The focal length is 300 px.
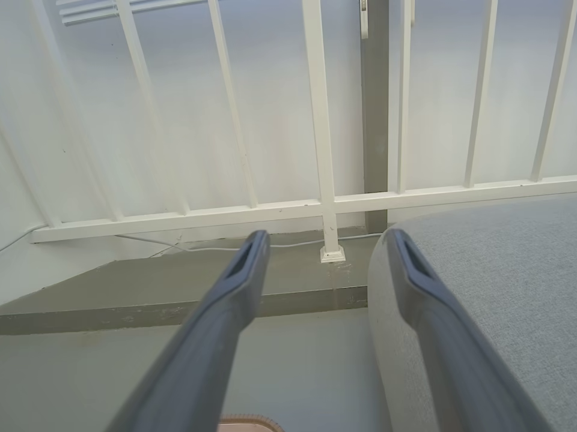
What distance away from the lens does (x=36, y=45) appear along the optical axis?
0.79 meters

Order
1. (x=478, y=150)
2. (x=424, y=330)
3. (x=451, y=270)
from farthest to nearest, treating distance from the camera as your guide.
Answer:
(x=478, y=150) > (x=451, y=270) > (x=424, y=330)

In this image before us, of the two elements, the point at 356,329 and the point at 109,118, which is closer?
the point at 356,329

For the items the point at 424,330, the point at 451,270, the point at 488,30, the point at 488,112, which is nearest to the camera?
the point at 424,330

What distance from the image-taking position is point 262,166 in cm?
103.0

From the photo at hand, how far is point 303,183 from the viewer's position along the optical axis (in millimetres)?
1045

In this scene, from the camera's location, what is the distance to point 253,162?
1024 millimetres

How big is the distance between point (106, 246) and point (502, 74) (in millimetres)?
1392

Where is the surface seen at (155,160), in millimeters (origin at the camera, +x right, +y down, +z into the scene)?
(-444, -187, 1031)

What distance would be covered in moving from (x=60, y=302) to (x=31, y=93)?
22.54 inches

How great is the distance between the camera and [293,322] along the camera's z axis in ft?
2.51

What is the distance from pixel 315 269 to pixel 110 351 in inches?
22.25

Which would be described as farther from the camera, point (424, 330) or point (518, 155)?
point (518, 155)

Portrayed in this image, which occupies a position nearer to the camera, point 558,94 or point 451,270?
point 451,270

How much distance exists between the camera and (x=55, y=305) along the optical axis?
85.8cm

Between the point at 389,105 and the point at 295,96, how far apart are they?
0.957ft

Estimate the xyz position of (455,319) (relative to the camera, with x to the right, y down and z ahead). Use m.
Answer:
(0.041, 0.026, 0.070)

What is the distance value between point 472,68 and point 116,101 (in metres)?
1.10

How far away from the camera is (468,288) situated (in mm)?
317

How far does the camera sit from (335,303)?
0.77m

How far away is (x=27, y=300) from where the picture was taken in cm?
90.1

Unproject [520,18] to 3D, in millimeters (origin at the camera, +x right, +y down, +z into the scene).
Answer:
(675, -580, 777)

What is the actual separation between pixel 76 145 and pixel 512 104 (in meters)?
1.35
